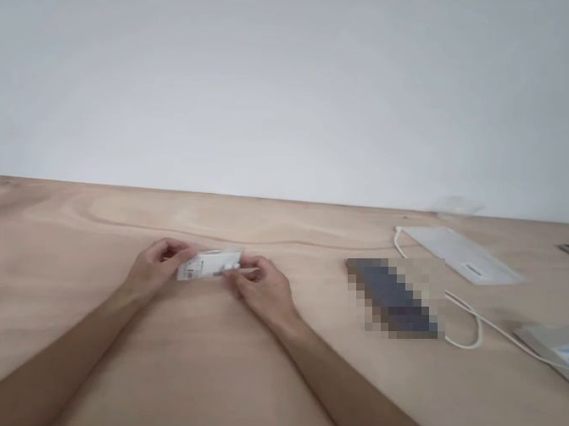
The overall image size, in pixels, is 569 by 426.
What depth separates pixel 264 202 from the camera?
707mm

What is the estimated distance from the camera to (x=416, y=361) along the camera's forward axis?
0.427 meters

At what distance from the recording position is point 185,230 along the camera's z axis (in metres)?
0.496

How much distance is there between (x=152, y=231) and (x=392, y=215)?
63.4 centimetres

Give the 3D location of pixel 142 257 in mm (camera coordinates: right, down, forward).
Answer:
(-191, 83, 330)

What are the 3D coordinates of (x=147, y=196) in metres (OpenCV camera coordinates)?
(-0.301, -0.047, 0.539)

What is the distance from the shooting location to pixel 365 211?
2.691 ft

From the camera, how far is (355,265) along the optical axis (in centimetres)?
58.1

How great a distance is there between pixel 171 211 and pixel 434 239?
610 millimetres

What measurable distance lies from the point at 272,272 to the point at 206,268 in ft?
0.312

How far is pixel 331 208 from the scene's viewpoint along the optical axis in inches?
30.75

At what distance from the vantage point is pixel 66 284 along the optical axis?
1.034 ft

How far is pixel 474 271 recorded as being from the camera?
2.276ft

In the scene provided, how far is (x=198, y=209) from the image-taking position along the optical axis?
565 millimetres

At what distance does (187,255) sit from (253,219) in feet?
0.881

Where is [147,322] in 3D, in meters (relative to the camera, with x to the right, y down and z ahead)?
(-0.174, 0.190, 0.316)

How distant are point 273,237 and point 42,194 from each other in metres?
0.496
